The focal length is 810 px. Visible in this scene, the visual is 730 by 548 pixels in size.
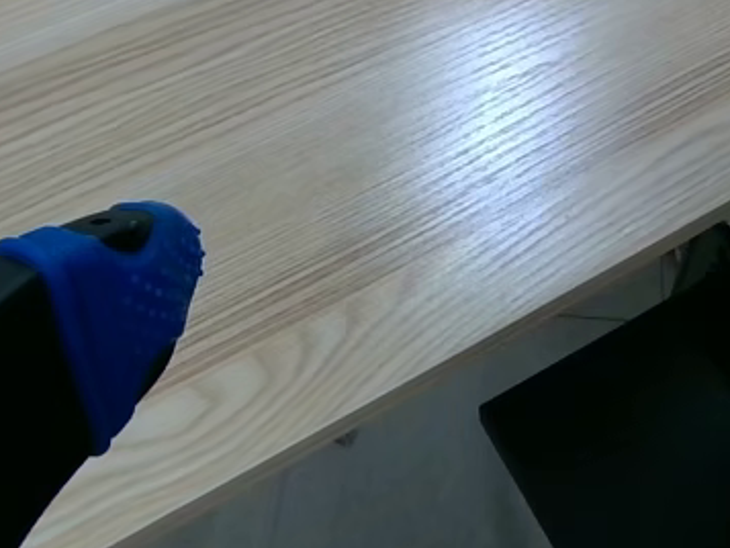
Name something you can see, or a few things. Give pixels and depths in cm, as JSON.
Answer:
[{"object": "table", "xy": [405, 109], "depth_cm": 31.0}]

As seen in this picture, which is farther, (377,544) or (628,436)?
(377,544)

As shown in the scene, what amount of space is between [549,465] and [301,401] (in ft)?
0.872

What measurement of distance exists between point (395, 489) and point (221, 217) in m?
0.725

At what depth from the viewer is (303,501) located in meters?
0.976

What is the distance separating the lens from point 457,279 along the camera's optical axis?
27.8cm

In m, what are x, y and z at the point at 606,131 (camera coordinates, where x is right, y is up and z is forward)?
(0.091, 0.054, 0.294)

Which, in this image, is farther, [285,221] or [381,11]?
[381,11]

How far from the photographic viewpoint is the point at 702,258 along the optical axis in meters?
0.507

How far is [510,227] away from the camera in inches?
11.15

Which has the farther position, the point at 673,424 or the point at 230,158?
the point at 673,424

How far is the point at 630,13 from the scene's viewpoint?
316 millimetres

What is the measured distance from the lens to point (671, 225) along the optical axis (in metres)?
0.275

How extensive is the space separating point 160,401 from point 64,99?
0.139 metres

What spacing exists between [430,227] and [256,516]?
766 mm

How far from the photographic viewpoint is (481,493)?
0.949 metres

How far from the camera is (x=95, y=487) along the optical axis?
0.266 metres

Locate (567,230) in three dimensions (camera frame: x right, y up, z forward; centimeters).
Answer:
(7.2, 1.6, 28.0)
